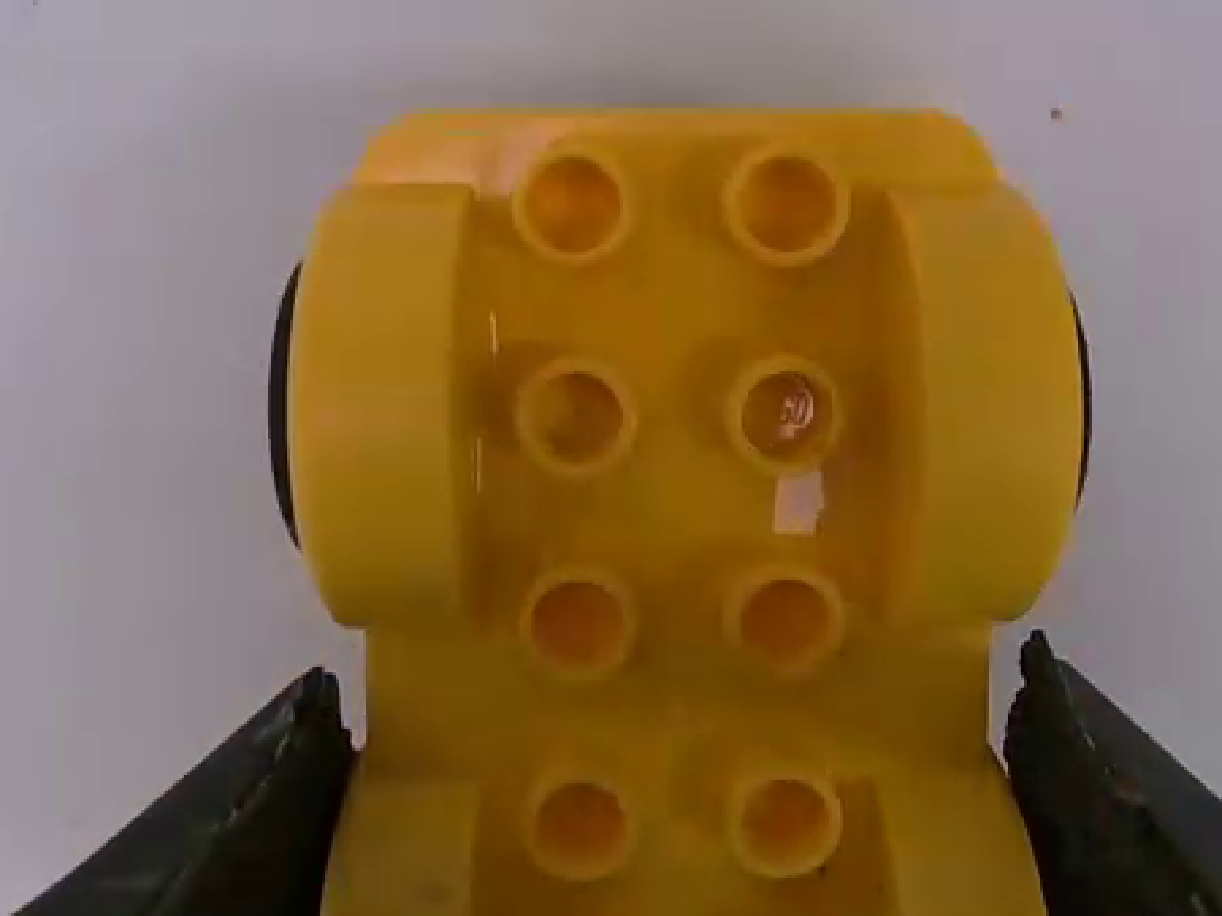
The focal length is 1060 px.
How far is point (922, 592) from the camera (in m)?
0.07
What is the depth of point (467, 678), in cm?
7.9
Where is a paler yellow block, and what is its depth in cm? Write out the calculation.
Pixel: (686, 407)
Edges: (304, 551), (1058, 551)
Span in pixels = 1058 - 304 = 754 px
True span: about 5.2 cm
Depth = focal length * true span / span in pixels = 1060 * 5.2 / 754 = 7.3 cm
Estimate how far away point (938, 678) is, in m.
0.08
